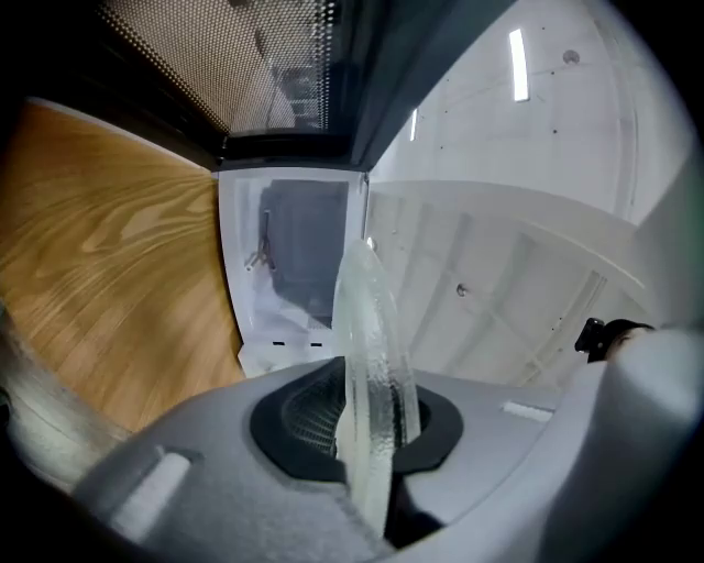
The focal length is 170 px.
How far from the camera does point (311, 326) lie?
1.093 ft

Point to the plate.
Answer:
(371,342)

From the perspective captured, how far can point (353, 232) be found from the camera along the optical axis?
0.831ft

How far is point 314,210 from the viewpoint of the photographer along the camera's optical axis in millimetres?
448

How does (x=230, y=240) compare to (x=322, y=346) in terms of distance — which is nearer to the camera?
(x=230, y=240)

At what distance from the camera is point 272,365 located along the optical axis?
11.58 inches

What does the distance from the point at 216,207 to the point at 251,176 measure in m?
0.09

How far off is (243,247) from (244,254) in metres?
0.01

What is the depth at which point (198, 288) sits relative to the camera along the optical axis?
0.20m

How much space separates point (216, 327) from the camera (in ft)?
0.78

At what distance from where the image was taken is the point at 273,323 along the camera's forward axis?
1.048 feet

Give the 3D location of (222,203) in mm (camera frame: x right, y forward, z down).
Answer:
(-196, 201, -111)

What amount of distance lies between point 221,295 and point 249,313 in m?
0.06

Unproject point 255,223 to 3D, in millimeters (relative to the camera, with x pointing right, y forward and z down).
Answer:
(-207, 319, -116)

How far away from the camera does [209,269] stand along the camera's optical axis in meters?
0.22

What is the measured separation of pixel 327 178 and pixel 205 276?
242 millimetres

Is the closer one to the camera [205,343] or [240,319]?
[205,343]
